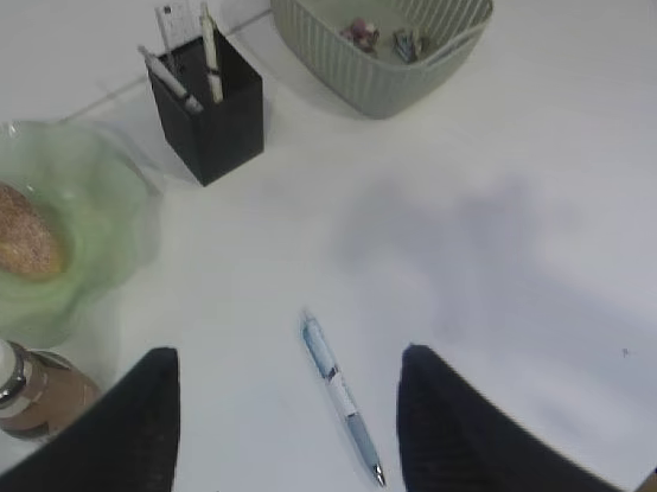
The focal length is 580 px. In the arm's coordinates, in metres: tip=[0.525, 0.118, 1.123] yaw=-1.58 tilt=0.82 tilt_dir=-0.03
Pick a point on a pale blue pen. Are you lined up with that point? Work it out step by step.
Pale blue pen: at (313, 336)
Going straight down, the gripper lands at: (270, 484)
Offset right in the image ≈ 0.034 m
Offset up in the image ≈ 0.112 m
Image right, in the arm's axes = (cos(yaw), sin(yaw)) = (cos(-1.58), sin(-1.58)) = (-0.009, -1.000)
Image up, in the arm's axes = (-sin(yaw), cos(yaw)) = (1.000, -0.009)
Move = offset right × image right + offset up × image up = 0.034 × (-0.009, -1.000) + 0.112 × (1.000, -0.009) = (0.112, -0.035) m
Target = tip + move = (0.525, 0.118) + (0.112, -0.035) = (0.637, 0.083) m
Length of the move = √(0.112² + (-0.035)²) = 0.117 m
Lined up (within 0.02 m)? 0.117 ≥ 0.02, so no
